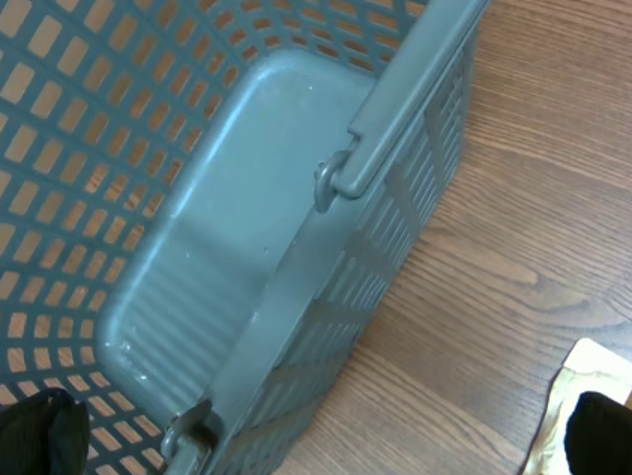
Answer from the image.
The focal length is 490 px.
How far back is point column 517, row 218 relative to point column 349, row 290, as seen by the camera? 13.9 cm behind.
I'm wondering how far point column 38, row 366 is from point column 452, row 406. 34.5 cm
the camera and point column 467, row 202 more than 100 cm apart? no
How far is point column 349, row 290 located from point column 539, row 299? That's roughly 19.9 cm.
